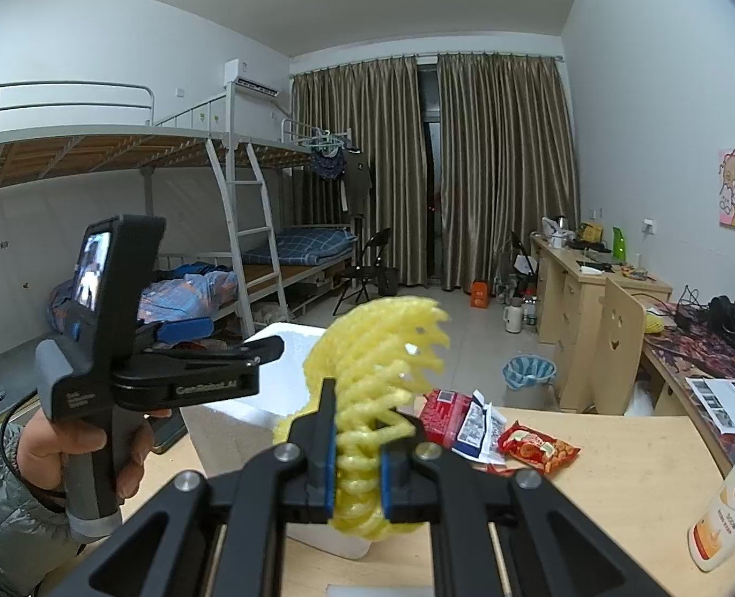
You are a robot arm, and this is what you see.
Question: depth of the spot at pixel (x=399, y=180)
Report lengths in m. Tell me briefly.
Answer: Looks like 3.49 metres.

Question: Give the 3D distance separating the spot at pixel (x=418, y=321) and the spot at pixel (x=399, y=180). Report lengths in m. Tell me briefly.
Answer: The distance is about 3.63 metres.

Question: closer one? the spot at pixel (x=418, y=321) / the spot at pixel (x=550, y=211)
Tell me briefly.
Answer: I'd say the spot at pixel (x=418, y=321).

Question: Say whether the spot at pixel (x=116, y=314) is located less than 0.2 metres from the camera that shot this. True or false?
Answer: True

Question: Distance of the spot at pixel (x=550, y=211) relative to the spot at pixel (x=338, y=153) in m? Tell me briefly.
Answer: Straight line: 2.22 metres.

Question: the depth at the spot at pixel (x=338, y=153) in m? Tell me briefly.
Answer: It's roughly 2.71 metres from the lens.

